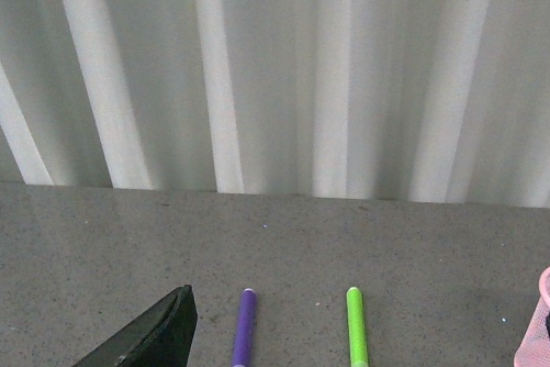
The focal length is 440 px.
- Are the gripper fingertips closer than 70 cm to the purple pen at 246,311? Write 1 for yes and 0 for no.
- 1
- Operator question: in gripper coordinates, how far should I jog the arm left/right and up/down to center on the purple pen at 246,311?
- left by 9.0 cm, down by 23.4 cm
